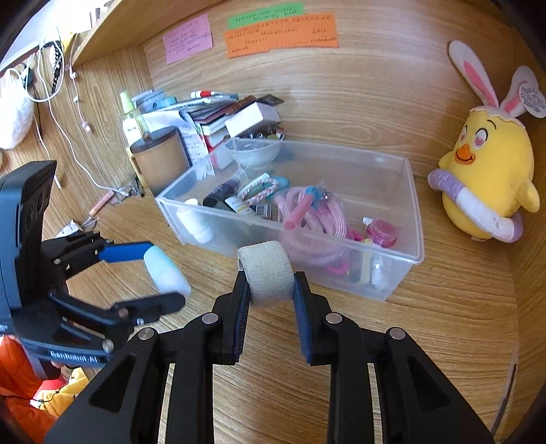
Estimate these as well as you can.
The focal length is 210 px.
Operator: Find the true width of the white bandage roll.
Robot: 2.5cm
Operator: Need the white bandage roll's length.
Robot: 3.5cm
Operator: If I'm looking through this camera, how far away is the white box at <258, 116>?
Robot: 30.3cm
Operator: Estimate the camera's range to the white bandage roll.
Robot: 11.3cm
